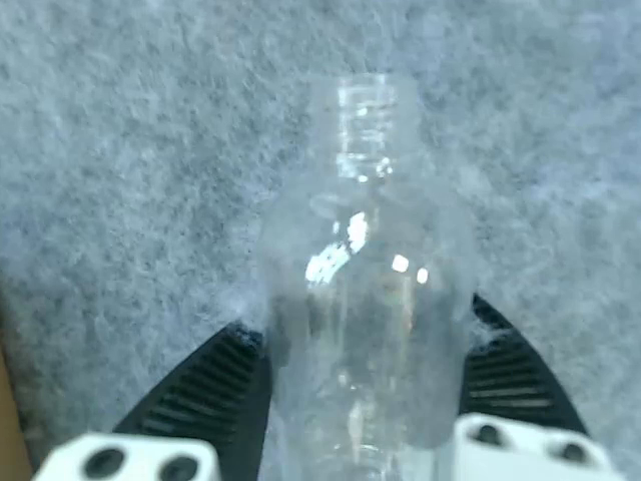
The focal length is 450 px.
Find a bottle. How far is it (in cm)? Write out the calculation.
Pixel: (368, 246)
Edge pixels: (265, 278), (474, 275)
Size in the image = sqrt((474 - 265)^2 + (278 - 275)^2) = 209 px
Real size ≈ 5.1 cm
Depth = focal length * real size / size in the image = 450 * 5.1 / 209 = 11.0 cm
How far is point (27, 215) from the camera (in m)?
0.120
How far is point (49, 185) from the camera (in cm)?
11.6
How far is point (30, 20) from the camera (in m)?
0.102
